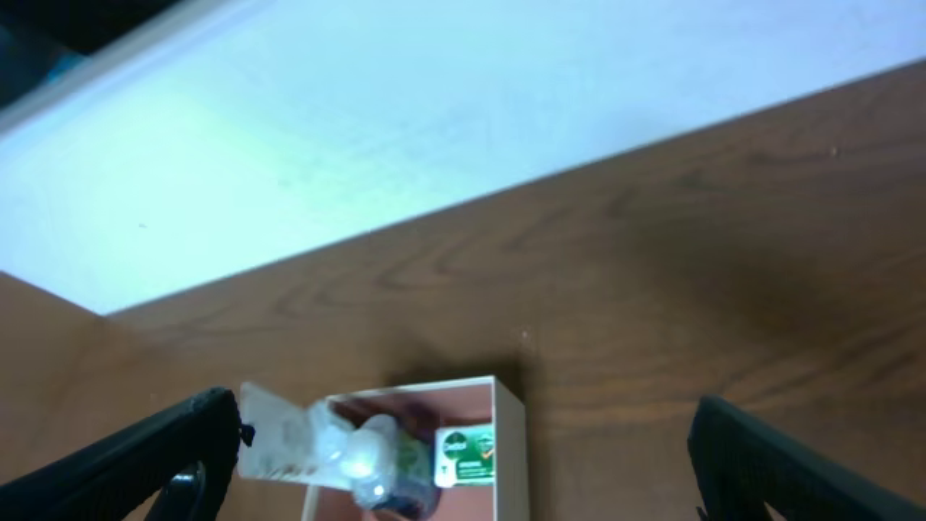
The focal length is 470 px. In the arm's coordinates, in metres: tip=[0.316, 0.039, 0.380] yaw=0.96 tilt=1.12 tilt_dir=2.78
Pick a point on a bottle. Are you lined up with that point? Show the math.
Bottle: at (384, 462)
Where the gripper would land if it went straight down: below the picture
Gap right in the picture ≈ -0.207 m
Gap up in the picture ≈ 0.069 m
Picture right, in the arm's axes = (cos(yaw), sin(yaw)) = (cos(0.96), sin(0.96)) = (0.574, 0.819)
Picture up, in the arm's axes = (-sin(yaw), cos(yaw)) = (-0.819, 0.574)
Move = gap right · picture right + gap up · picture up = -0.207 · (0.574, 0.819) + 0.069 · (-0.819, 0.574) = (-0.175, -0.130) m
Goal = tip + move = (0.316, 0.039) + (-0.175, -0.130) = (0.141, -0.091) m
Distance to move = √((-0.175)² + (-0.130)²) = 0.218 m
Lined up (within 0.02 m)? 0.218 ≥ 0.02, so no
